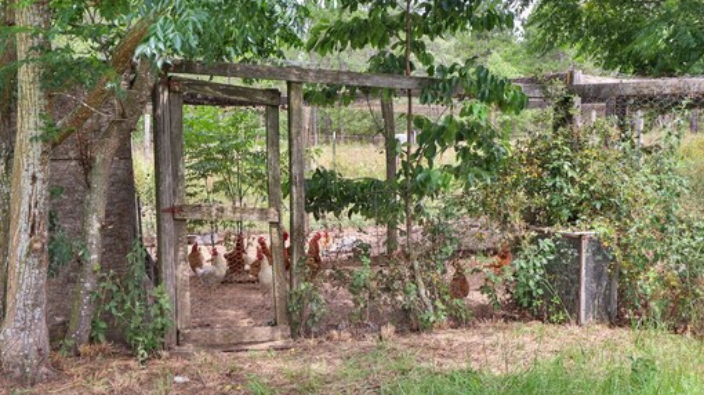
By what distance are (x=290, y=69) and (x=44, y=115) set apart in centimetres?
170

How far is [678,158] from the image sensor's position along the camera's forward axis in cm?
576

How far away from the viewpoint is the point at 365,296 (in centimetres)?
530

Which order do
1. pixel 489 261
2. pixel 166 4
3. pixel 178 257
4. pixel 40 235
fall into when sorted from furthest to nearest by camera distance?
pixel 489 261
pixel 178 257
pixel 40 235
pixel 166 4

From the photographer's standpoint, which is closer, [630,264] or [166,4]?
[166,4]

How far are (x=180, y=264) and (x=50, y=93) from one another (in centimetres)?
143

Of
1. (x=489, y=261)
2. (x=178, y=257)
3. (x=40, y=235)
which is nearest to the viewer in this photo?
(x=40, y=235)

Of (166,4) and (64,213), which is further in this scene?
(64,213)

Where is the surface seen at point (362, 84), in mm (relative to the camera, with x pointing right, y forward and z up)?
(80, 5309, 868)

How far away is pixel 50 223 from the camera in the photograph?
4559mm

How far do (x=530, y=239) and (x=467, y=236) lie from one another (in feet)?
1.72

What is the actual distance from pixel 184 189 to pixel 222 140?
162 cm

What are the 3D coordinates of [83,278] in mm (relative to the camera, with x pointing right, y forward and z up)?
(-1755, 4510, -528)

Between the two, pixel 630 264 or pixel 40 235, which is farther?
pixel 630 264

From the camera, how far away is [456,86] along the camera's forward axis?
5424 millimetres

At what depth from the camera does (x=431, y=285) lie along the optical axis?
5494mm

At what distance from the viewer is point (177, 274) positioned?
479cm

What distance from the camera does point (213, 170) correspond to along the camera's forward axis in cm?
633

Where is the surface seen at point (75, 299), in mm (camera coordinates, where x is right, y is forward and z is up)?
(-1828, 4557, -670)

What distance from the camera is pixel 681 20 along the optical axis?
6893mm

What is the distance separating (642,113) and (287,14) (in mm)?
3779

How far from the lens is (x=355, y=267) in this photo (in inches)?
215

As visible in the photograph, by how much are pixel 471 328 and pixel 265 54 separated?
2.80 meters
